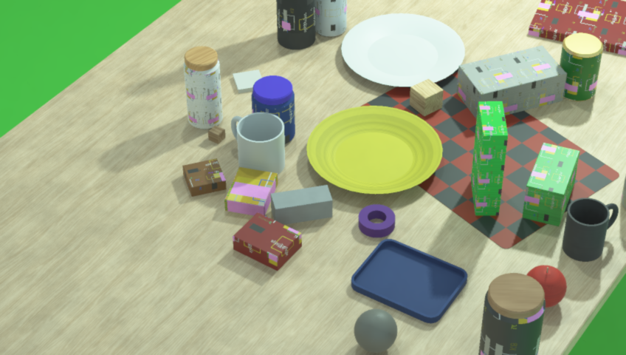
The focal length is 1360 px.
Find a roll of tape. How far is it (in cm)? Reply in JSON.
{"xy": [376, 228], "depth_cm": 227.2}
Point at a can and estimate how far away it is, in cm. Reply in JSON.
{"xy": [581, 66], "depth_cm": 249.3}
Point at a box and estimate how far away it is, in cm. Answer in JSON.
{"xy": [551, 184], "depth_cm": 226.8}
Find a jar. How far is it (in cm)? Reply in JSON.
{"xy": [512, 316], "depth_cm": 195.1}
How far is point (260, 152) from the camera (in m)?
2.353
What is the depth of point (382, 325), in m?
2.051
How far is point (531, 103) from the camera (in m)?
2.526
